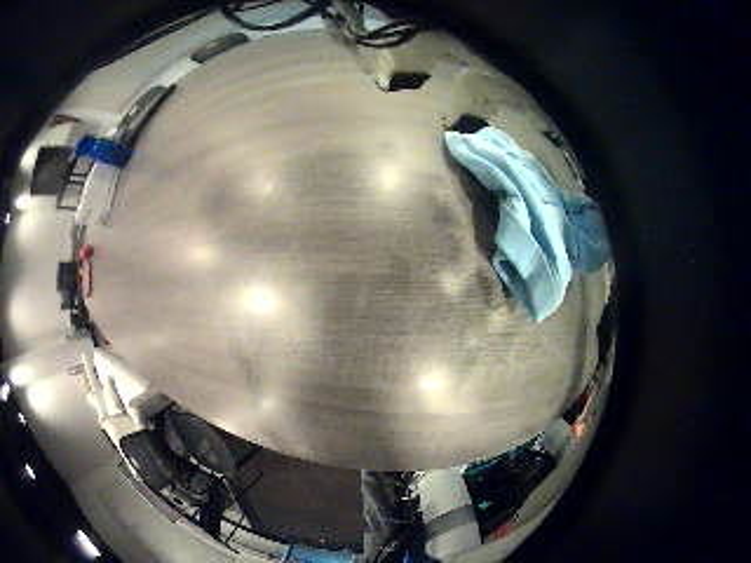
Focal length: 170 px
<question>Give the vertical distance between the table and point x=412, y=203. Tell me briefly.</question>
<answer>Point x=412, y=203 is 0 millimeters above the table.</answer>
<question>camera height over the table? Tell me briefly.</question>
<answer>The lens's height over the table is 157 millimeters.</answer>
